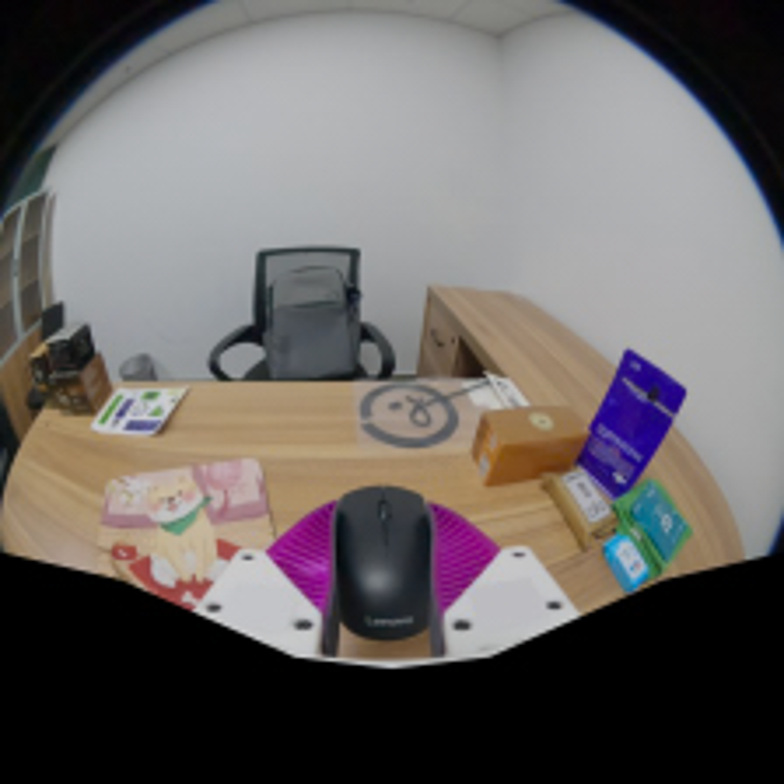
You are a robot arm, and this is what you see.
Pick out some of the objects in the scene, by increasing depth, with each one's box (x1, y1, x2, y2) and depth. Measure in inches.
1. cartoon dog mouse pad: [98, 458, 273, 609], 9.9 in
2. green package: [612, 480, 693, 578], 11.1 in
3. brown cardboard box: [542, 469, 616, 550], 11.5 in
4. purple box: [578, 350, 686, 500], 12.4 in
5. small brown box: [472, 406, 588, 486], 13.4 in
6. white booklet: [462, 371, 528, 410], 22.1 in
7. gray backpack: [262, 266, 360, 382], 40.2 in
8. wooden cabinet: [416, 290, 497, 378], 41.3 in
9. black office chair: [206, 248, 396, 382], 42.0 in
10. trash bin: [119, 354, 158, 382], 56.4 in

